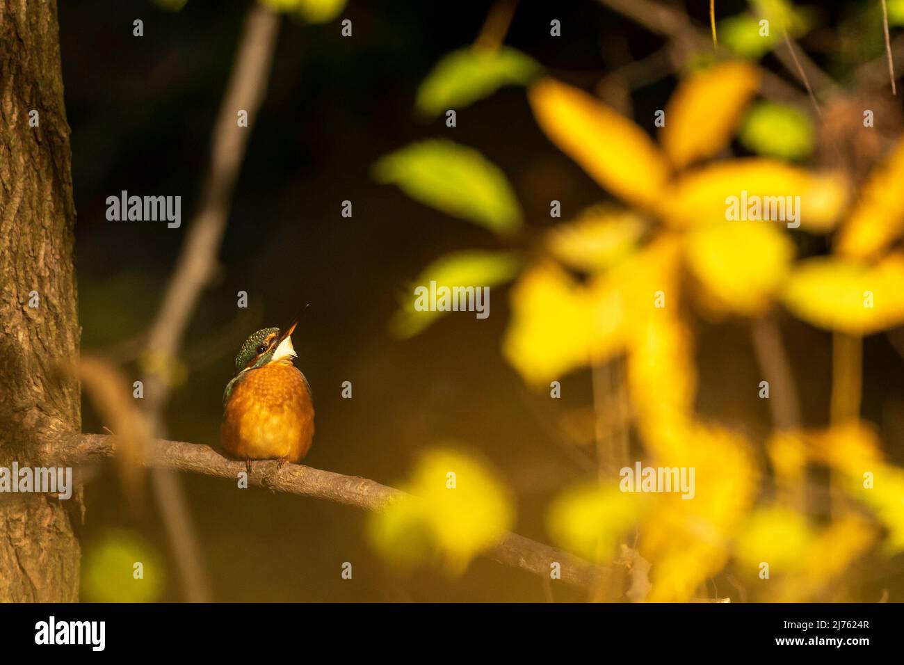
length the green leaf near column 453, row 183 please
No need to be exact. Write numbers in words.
Seven centimetres.
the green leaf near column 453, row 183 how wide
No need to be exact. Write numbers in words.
Three centimetres.
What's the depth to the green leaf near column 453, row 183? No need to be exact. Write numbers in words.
Fifty-nine centimetres.
